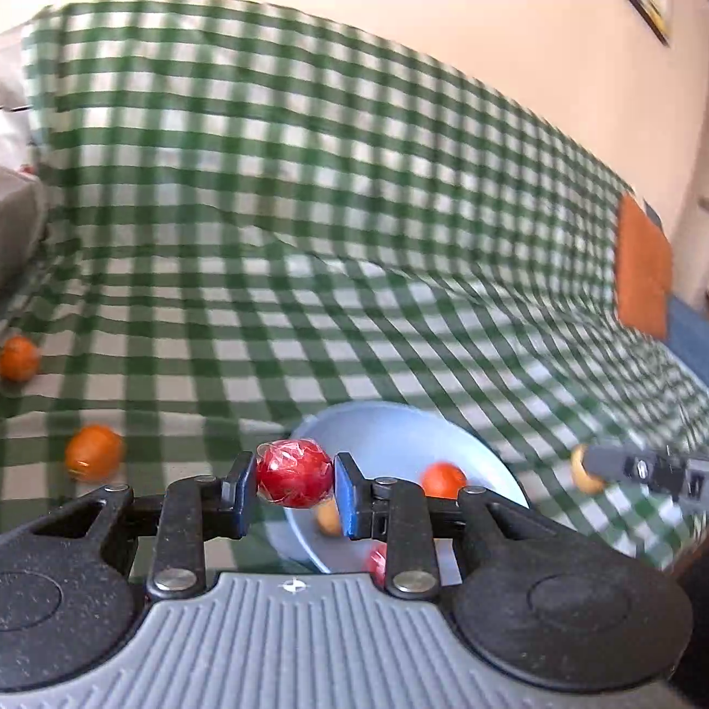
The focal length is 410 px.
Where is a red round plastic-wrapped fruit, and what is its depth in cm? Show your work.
Position in the image: (295, 471)
Edges: (294, 440), (294, 507)
Apparent span = 507 - 440 = 67 px
Actual span ~ 2.5 cm
Depth = focal length * actual span / apparent span = 410 * 2.5 / 67 = 15.3 cm
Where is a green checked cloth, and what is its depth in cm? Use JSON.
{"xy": [298, 217], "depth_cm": 59.2}
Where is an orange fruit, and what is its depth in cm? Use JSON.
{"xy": [95, 451], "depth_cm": 22.8}
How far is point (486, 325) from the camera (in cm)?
56.0
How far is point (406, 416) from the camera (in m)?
0.339
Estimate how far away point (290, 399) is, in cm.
36.4
